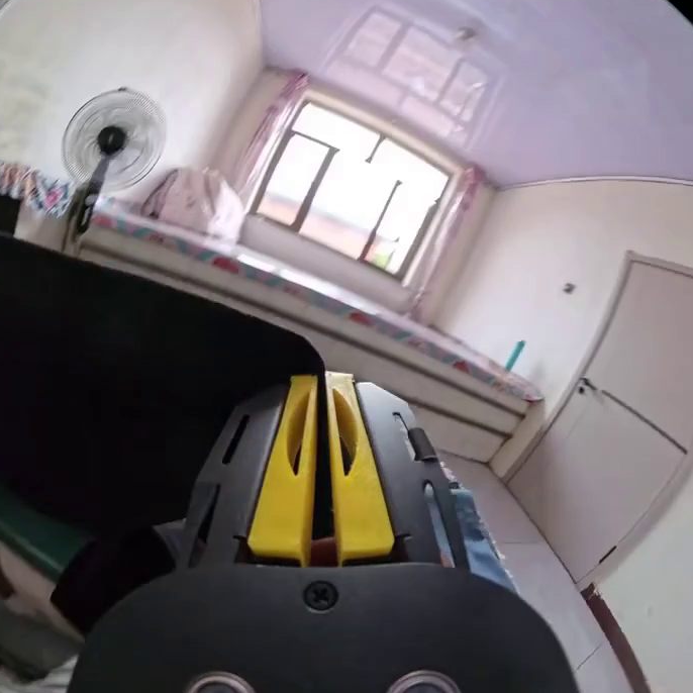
How far away from the viewer does the spot at pixel column 404, row 154 sit?
Options: 1.79 metres | 3.65 metres

3.65 metres

In the actual world, the spot at pixel column 404, row 154 is how far from the spot at pixel column 136, row 197?
Options: 2.39 metres | 3.48 metres

3.48 metres

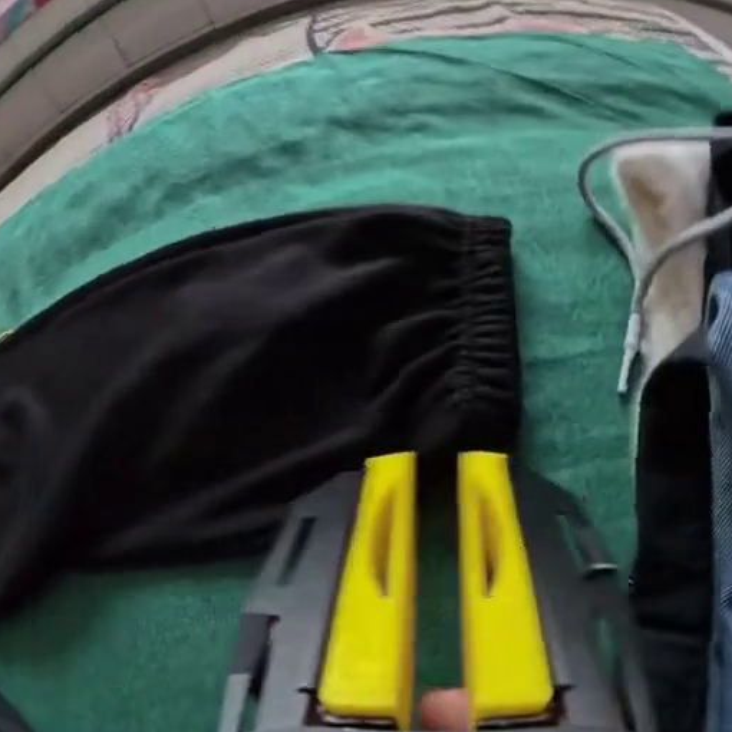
How far away from the viewer does the spot at pixel column 649, row 493 sit?
Options: 0.26 metres | 0.47 metres | 0.15 metres

0.15 metres

In the actual world, the spot at pixel column 243, row 571 is how far from the spot at pixel column 698, row 286?
Options: 0.59 metres | 1.18 metres | 0.30 metres | 0.15 metres

0.30 metres

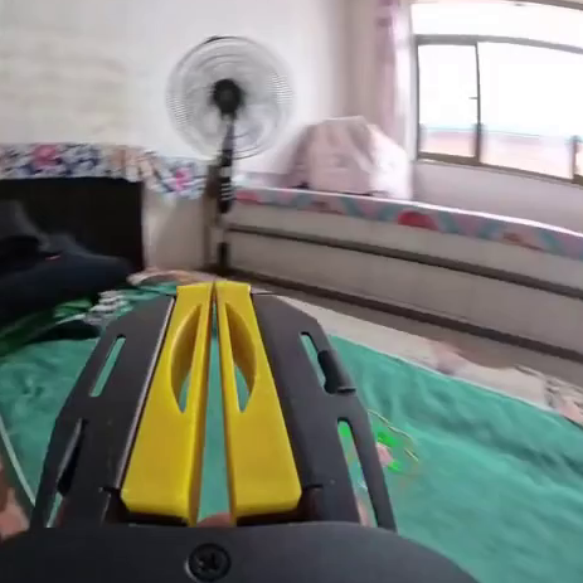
How far away from the viewer does the spot at pixel column 68, row 136 sit?
Options: 1.31 metres | 0.60 metres | 2.89 metres | 6.34 metres

1.31 metres

In the actual world, the spot at pixel column 296, row 122 is how far from the spot at pixel column 393, row 137?
Options: 1.14 metres | 4.00 metres | 0.61 metres | 2.13 metres

1.14 metres

